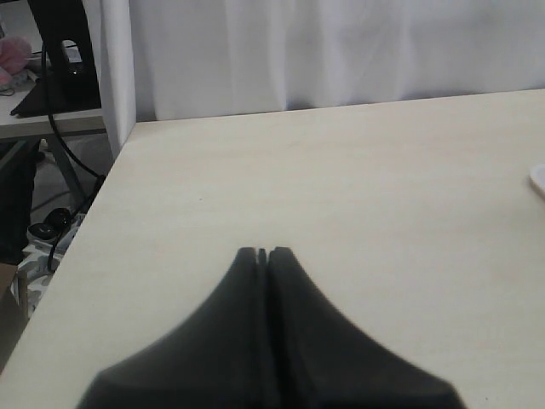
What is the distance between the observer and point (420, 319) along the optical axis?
0.315 meters

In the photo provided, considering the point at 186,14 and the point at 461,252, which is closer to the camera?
the point at 461,252

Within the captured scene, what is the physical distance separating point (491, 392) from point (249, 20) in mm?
485

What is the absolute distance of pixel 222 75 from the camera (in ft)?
1.973

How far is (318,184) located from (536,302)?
231mm

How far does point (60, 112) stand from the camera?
683 millimetres

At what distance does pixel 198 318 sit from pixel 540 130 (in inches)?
23.72

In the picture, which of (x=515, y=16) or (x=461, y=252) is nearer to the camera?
(x=461, y=252)

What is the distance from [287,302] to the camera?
0.086 m

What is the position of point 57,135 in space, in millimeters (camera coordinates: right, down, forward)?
(-343, -79, 680)

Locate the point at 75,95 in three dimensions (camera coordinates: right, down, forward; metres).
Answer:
(-0.326, -0.149, 0.704)

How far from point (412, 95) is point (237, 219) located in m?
0.390

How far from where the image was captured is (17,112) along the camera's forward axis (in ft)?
2.253

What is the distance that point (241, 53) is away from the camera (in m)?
0.584

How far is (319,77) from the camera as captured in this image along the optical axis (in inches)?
24.57

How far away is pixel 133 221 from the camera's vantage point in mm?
438

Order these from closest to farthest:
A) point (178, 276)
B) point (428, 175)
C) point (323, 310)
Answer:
point (323, 310) < point (178, 276) < point (428, 175)

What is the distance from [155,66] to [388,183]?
35.7 centimetres

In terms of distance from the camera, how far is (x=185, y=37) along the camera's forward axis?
566 mm

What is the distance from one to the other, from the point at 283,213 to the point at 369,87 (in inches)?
12.20

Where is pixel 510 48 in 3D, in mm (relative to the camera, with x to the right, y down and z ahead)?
(359, -205, 634)

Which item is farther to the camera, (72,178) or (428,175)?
(72,178)

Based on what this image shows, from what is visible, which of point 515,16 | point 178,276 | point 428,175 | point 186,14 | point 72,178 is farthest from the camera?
point 72,178
